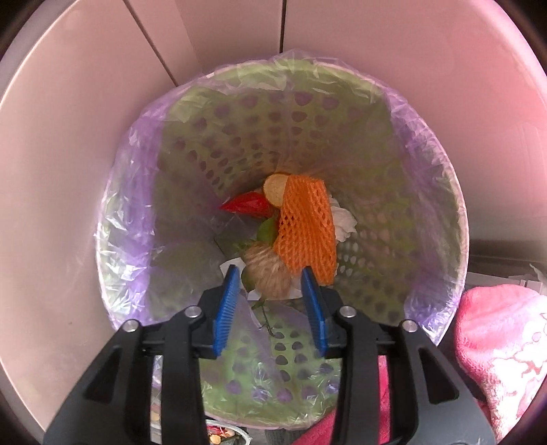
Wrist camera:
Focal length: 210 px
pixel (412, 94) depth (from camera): 115 mm
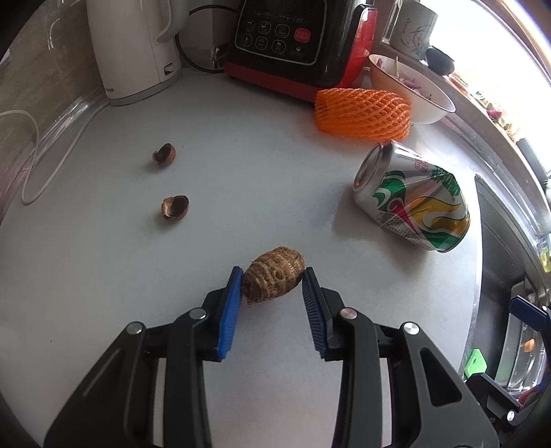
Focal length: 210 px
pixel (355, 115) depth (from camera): 194 mm
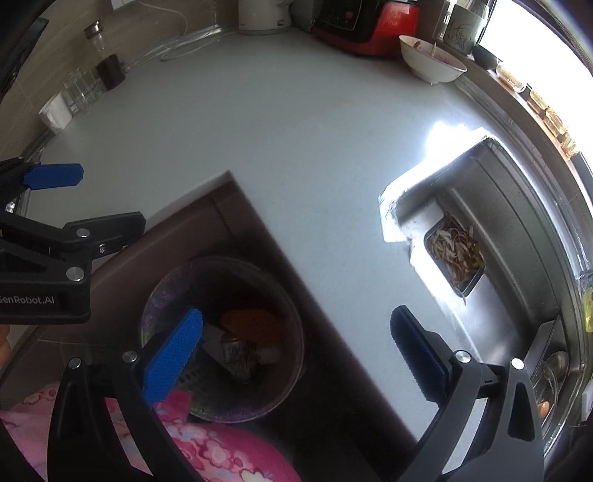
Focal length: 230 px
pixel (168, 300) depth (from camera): 327 mm
